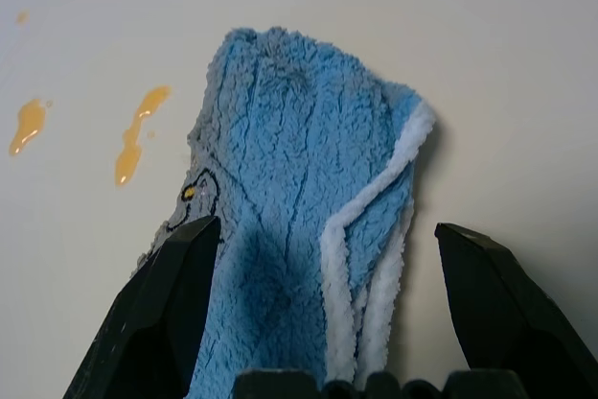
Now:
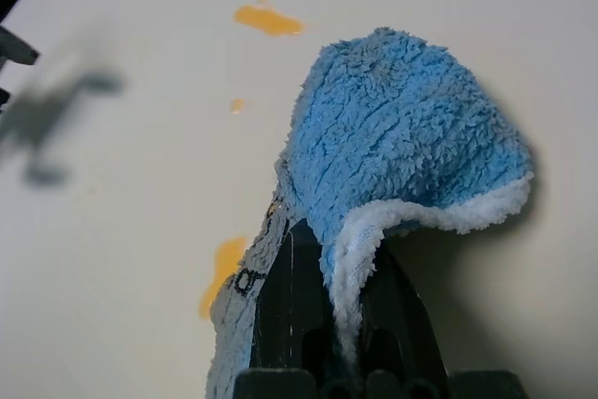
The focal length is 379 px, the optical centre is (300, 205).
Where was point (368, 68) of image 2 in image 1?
moved
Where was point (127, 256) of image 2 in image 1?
out of view
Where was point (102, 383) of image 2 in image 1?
out of view
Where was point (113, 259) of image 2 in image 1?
out of view
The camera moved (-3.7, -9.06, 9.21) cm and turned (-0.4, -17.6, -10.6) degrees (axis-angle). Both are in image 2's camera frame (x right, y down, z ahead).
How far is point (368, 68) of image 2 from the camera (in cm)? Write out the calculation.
Match in image 1: it moved, so can't triangulate
Estimated depth: about 11.6 cm
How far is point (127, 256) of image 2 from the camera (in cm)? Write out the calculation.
Match in image 1: out of view, so can't triangulate
Estimated depth: about 21.4 cm
